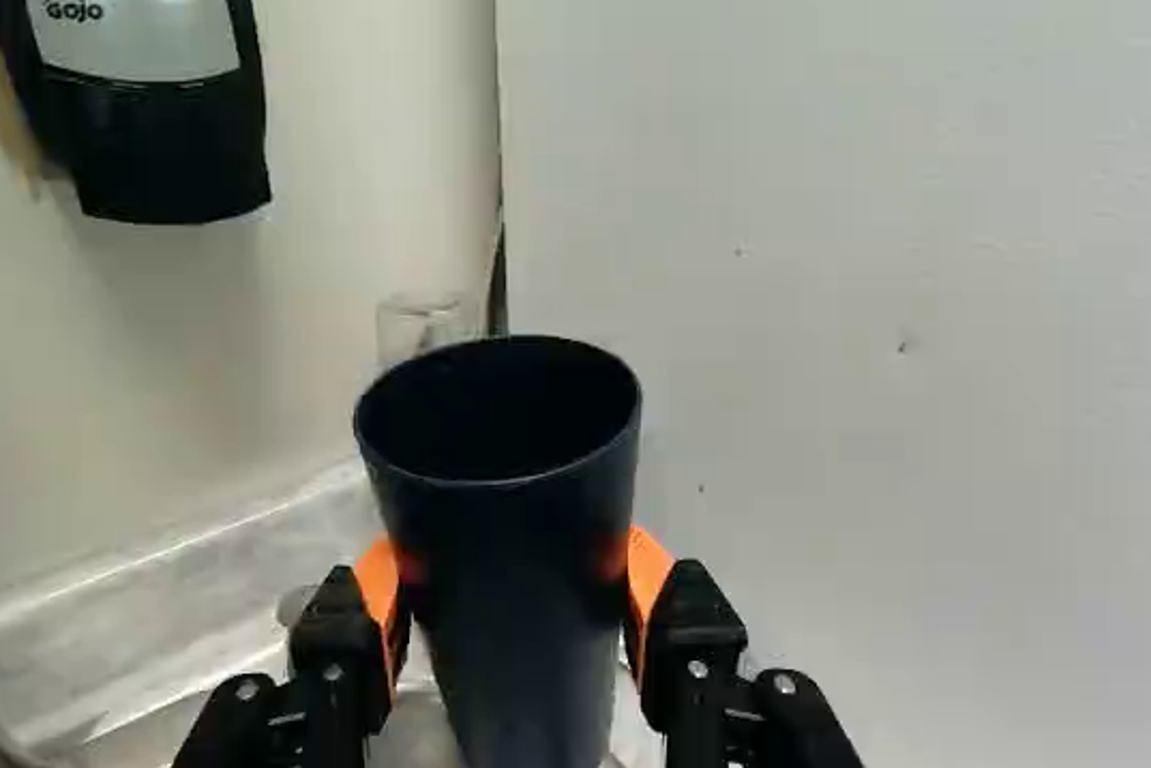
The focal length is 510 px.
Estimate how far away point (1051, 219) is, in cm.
16.5
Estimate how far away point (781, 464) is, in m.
0.27
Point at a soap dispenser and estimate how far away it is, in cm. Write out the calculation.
Position in the image: (136, 65)
Edge pixels: (10, 81), (258, 40)
Span in the image = √((258 − 10)² + (81 − 40)²) = 251 px
Physical span ≈ 10.7 cm
Depth = focal length × physical span ÷ span in the image = 510 × 10.7 ÷ 251 = 21.7 cm
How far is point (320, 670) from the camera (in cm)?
12.1
